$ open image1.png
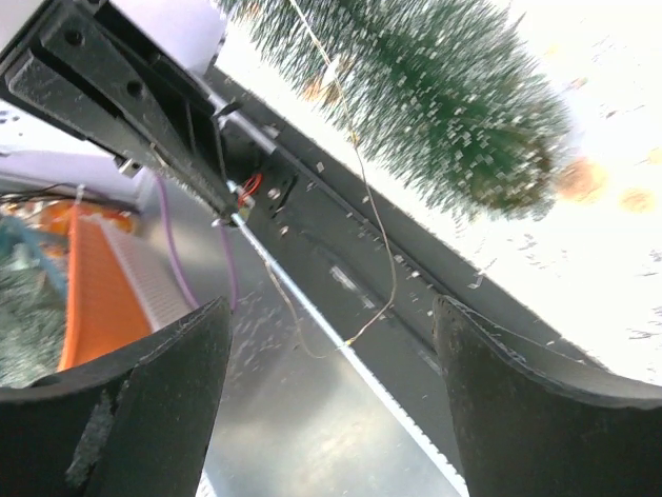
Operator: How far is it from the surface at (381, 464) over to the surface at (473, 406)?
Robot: 14.8 in
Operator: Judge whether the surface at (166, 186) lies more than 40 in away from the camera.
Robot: no
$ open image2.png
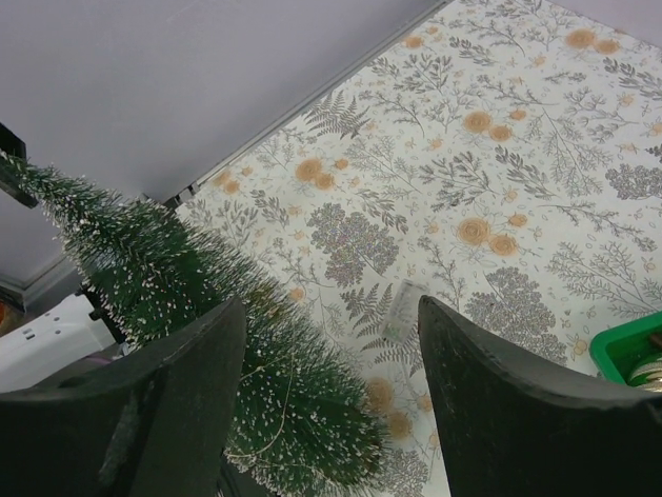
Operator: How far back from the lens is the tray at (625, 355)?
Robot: 15.6 in
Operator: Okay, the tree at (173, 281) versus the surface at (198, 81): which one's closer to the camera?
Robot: the tree at (173, 281)
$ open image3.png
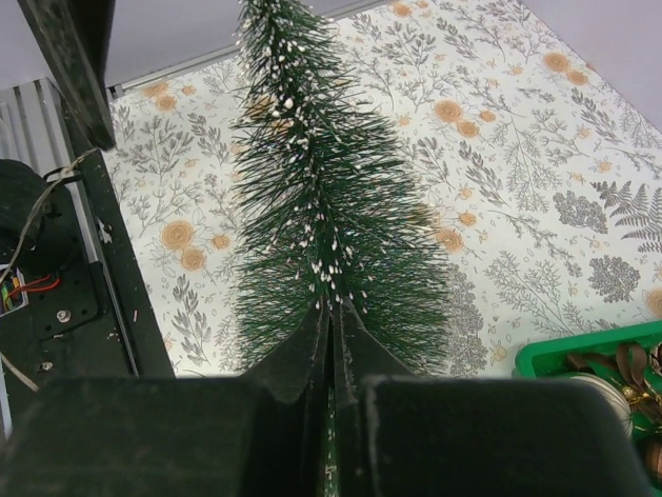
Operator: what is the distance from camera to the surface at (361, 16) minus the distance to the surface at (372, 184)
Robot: 21.1 in
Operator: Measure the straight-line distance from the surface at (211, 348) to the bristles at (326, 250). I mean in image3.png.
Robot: 14.1 in
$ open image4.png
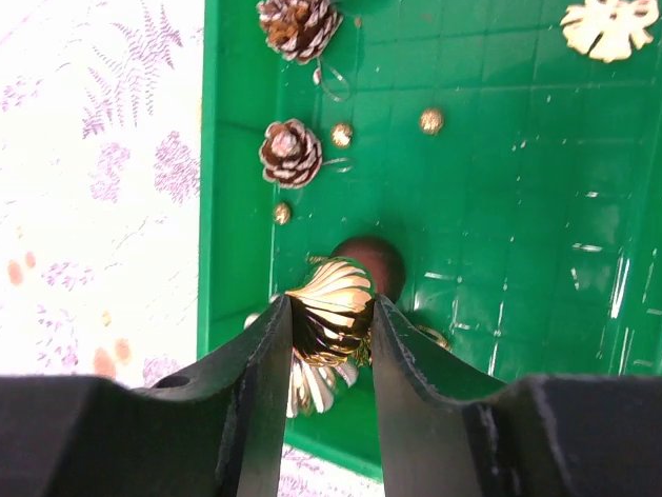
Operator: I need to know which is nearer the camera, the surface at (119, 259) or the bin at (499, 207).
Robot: the bin at (499, 207)
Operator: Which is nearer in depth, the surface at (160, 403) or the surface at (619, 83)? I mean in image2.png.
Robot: the surface at (160, 403)
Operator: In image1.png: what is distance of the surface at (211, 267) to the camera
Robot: 26.1 in
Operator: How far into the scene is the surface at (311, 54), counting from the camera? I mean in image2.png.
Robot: 30.0 in
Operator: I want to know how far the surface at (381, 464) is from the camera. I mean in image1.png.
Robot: 17.0 in
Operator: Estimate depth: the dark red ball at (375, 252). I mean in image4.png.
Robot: 8.9 in
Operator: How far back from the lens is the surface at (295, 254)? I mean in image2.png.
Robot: 23.7 in
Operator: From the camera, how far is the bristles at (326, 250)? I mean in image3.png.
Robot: 5.3 in
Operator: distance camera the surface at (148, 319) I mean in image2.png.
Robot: 9.3 in
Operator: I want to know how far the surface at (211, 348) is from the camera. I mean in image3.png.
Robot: 17.7 in
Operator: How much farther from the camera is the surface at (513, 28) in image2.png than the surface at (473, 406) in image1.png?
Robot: 21.9 in
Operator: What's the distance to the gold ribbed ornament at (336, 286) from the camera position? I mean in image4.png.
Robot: 5.4 in
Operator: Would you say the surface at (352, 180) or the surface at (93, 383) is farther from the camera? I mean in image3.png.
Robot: the surface at (352, 180)
